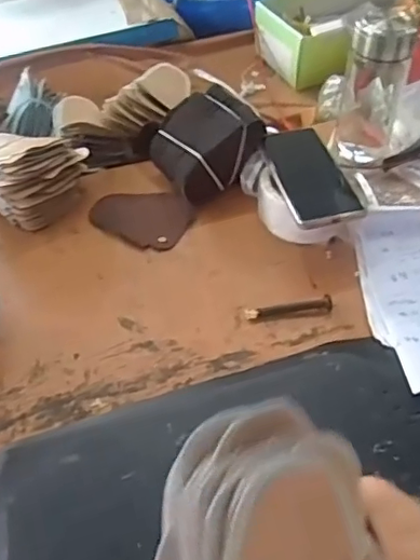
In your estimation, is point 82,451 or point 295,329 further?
point 295,329

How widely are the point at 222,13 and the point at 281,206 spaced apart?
0.54 m

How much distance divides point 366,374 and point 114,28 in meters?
0.75

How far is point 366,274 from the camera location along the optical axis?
64.5cm

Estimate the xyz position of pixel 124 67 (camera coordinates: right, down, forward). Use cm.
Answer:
(-14.0, -34.8, 95.1)

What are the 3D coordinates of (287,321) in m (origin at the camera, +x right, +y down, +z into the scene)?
(0.078, 0.039, 0.618)

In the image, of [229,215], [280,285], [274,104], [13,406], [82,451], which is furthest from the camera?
[274,104]

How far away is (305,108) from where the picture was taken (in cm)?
91.8

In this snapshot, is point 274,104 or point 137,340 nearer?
point 137,340

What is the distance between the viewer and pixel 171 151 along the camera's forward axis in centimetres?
73.2

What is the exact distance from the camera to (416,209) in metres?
0.68

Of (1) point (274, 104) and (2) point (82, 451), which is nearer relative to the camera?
(2) point (82, 451)

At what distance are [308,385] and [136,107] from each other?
19.09 inches

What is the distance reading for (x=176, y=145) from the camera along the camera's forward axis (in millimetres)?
719

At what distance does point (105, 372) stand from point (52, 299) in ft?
0.38

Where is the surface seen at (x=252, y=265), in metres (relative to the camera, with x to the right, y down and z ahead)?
(0.046, -0.017, 0.673)

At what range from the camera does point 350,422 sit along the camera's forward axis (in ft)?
1.69

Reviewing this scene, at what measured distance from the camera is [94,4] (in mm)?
1050

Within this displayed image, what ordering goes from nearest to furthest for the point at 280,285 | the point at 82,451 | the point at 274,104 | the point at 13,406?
the point at 82,451 → the point at 13,406 → the point at 280,285 → the point at 274,104

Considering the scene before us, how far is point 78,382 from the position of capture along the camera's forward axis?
0.59 m

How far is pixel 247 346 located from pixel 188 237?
166mm

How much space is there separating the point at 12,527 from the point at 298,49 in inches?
29.91

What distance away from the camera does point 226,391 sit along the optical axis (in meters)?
0.54
